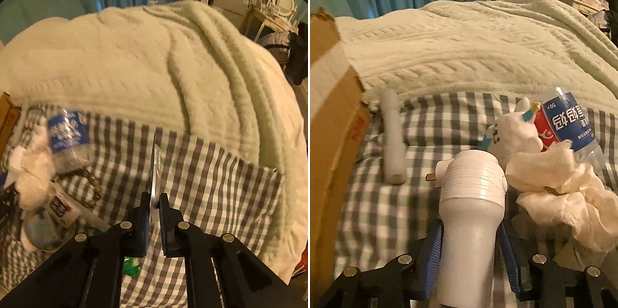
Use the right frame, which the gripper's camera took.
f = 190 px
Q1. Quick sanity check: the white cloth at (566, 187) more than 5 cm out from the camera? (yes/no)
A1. yes

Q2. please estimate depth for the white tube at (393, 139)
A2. Maybe 18 cm.

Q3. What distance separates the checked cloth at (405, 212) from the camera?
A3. It's about 15 cm away.

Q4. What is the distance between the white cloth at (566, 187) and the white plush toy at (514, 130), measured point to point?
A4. roughly 6 cm

